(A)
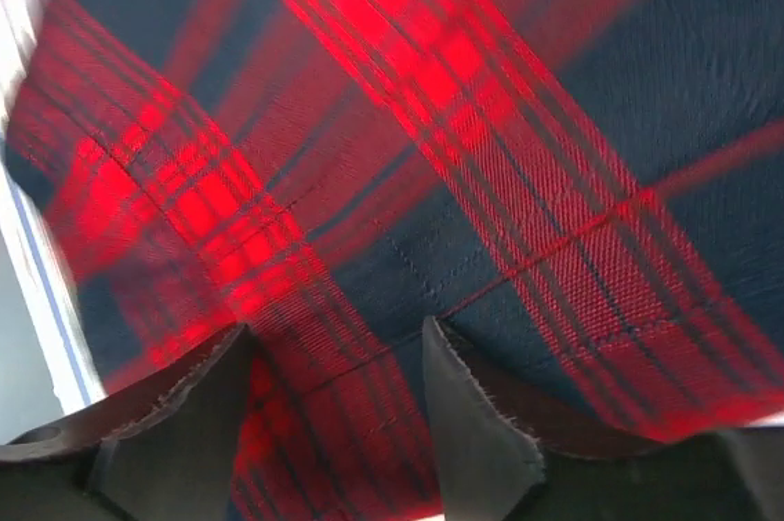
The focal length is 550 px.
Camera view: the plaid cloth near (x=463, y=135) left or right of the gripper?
right
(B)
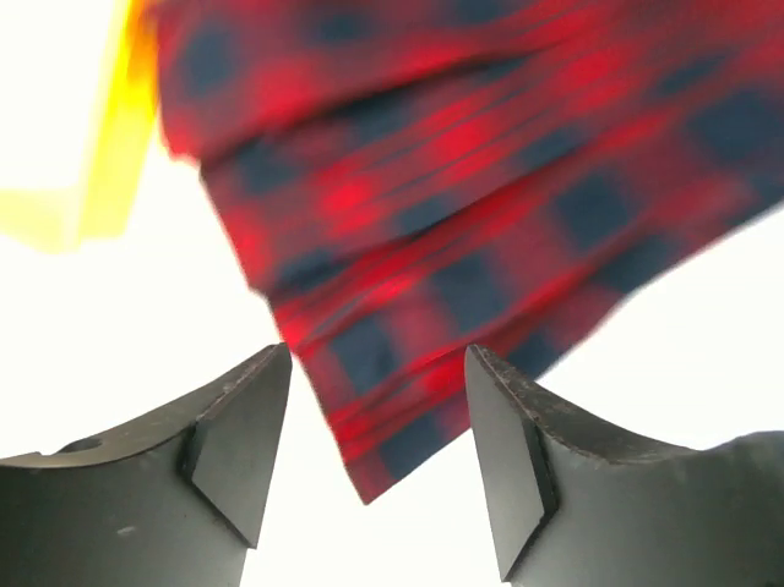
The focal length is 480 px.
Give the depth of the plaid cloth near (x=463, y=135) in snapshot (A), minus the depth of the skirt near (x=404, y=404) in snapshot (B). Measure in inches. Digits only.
-8
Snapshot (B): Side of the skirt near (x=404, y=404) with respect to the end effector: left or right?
right
